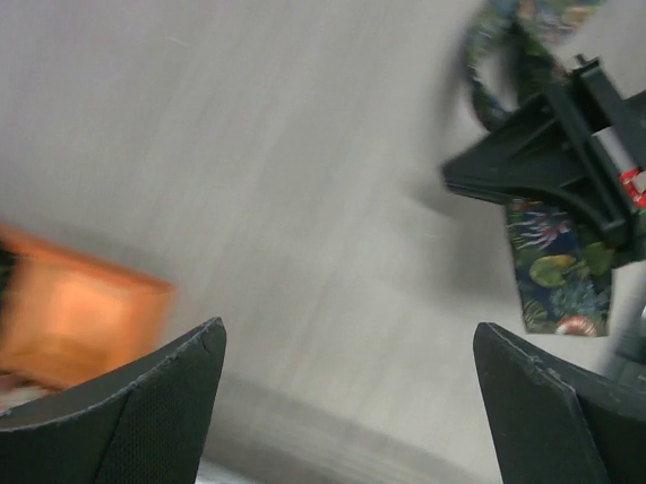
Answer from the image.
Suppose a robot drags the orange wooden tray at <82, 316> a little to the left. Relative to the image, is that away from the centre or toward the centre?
away from the centre
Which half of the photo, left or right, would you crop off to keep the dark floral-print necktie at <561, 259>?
left
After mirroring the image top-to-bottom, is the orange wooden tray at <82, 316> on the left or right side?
left
